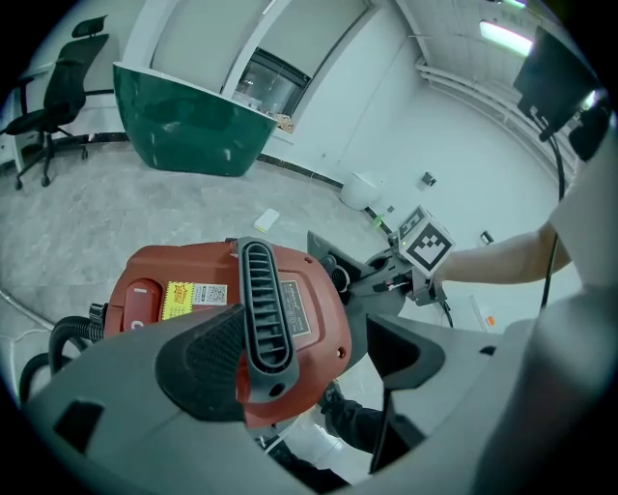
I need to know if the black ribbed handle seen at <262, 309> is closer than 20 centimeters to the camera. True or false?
true

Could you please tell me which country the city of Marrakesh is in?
Morocco

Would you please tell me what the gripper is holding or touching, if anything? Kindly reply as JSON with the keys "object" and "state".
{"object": "dark ribbed handle of a red machine", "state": "between or close to the jaws; firm contact is not clear"}

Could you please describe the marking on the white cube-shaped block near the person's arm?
It has a black-and-white square pattern that looks like a fiducial marker.

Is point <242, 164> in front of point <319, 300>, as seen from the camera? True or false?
false

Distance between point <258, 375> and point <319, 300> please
8.0 centimeters

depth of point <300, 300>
12.5 centimeters

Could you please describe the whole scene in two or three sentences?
A red machine with a dark ribbed handle and black hoses sits in the foreground, close to the gripper's grey jaws. Behind it is a white-walled room with a grey tiled floor, a dark green bathtub and a black office chair. On the right, a person's bare arm reaches in near a device bearing a black-and-white square marker.

